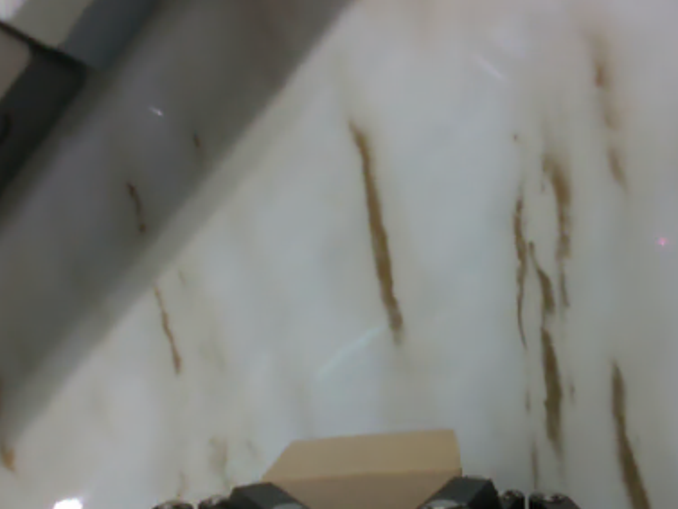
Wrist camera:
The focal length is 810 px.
[request] Give me the range from the camera to the point at column 524, row 312. Measure in mm.
[reply] 316 mm.
[request] I'd like the distance from the camera to the point at column 651, row 464. Measure in mm.
[reply] 309 mm.
[request] Distance, the point at column 651, row 464 to the point at column 213, row 128? Measure in mm.
[reply] 220 mm.
[request] What's the camera's distance to the point at column 351, row 144? Measure in mm.
[reply] 327 mm.
[request] Estimate the distance that separates the point at column 268, row 128 and the point at column 162, row 27. Measure in mm.
[reply] 61 mm.
[request] Report the depth value at the point at column 162, row 27. Measure in mm.
[reply] 340 mm.
[request] The point at column 524, row 312 from the point at column 551, row 322, distance? Measure in mm.
[reply] 11 mm.
